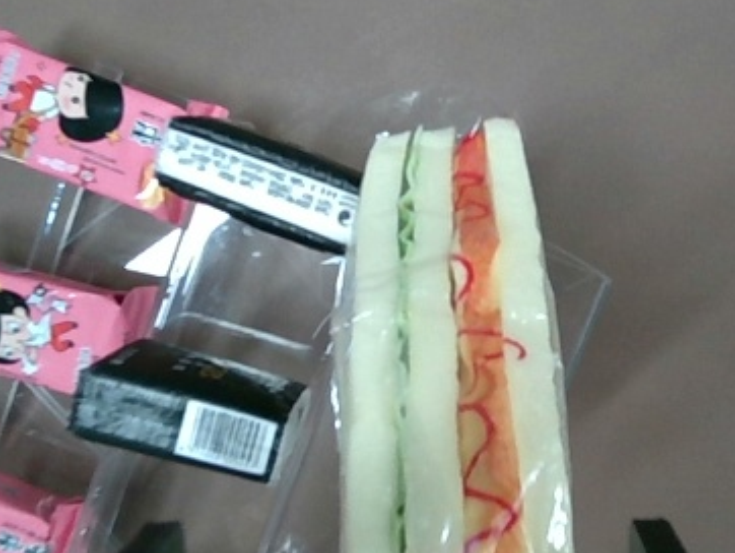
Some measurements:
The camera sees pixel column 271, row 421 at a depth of 285 millimeters.
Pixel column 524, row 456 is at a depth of 177 millimeters.
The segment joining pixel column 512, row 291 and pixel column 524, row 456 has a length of 47 millimeters.
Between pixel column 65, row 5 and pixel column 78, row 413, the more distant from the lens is pixel column 65, row 5.
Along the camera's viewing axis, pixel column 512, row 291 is 205 millimeters out.
